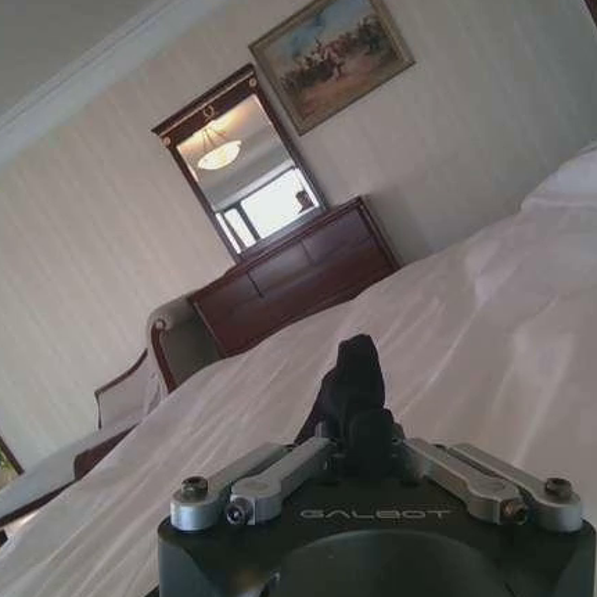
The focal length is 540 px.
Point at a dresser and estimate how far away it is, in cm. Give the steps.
Pixel: (319, 268)
Edge pixels: (210, 331), (379, 231)
Apparent size = √((379 − 210)² + (331 − 231)²) = 196 px
Actual size ≈ 113.7 cm
Distance from the camera = focal length × actual size / apparent size = 540 × 113.7 / 196 = 313.3 cm
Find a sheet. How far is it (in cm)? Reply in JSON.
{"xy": [593, 341], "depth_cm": 43.7}
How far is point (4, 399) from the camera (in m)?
4.005
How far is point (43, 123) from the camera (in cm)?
351.0
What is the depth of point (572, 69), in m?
3.067
